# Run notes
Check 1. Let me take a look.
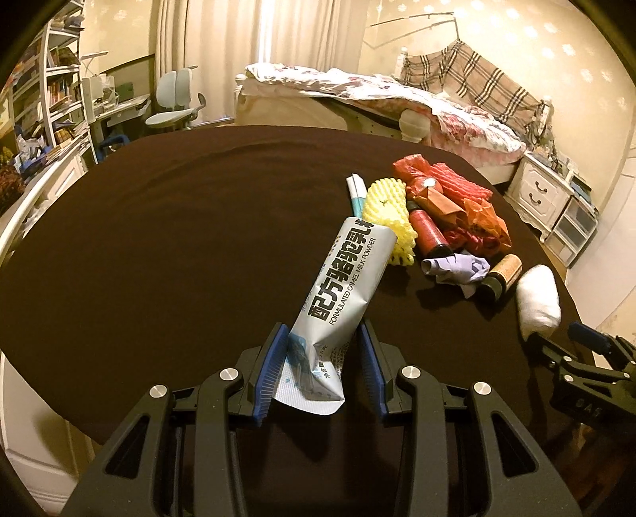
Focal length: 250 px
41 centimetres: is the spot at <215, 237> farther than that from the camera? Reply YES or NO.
NO
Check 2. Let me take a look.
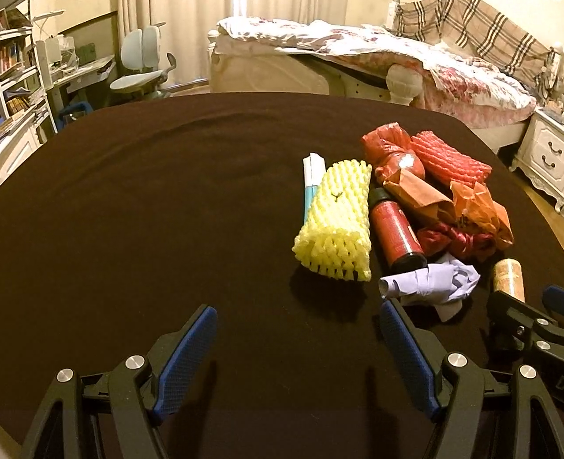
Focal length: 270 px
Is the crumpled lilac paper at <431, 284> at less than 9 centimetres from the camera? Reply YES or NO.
NO
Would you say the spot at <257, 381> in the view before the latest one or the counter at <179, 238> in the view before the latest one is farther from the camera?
The counter at <179, 238> in the view before the latest one
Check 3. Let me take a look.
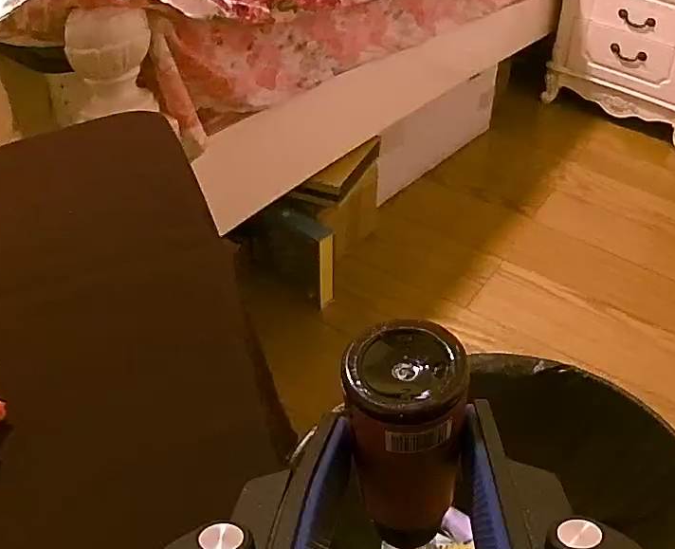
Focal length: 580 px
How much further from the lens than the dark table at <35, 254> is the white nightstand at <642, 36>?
126.4 centimetres
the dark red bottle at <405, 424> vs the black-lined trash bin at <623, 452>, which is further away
The black-lined trash bin
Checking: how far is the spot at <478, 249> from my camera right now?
122.7 centimetres
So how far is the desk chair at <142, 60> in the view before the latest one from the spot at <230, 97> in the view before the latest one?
211.5 centimetres
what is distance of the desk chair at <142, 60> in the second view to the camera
172.3 centimetres
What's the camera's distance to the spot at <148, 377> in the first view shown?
10.5 centimetres
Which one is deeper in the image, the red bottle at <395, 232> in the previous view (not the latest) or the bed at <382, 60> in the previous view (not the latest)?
The bed
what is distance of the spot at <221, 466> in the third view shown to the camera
17.8 centimetres
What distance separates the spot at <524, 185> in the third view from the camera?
143.7 centimetres
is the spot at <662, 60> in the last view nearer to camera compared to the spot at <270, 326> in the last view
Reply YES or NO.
NO
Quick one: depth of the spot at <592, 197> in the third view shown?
139.8 centimetres
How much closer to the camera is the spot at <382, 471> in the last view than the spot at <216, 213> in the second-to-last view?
8.8 centimetres
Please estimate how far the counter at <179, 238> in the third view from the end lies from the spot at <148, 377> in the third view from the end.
11.8 centimetres
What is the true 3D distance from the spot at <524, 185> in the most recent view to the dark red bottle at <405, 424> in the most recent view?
144.1 centimetres
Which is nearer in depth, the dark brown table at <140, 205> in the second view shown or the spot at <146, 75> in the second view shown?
The dark brown table at <140, 205> in the second view shown
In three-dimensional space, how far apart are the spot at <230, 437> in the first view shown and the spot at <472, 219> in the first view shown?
24.7 centimetres
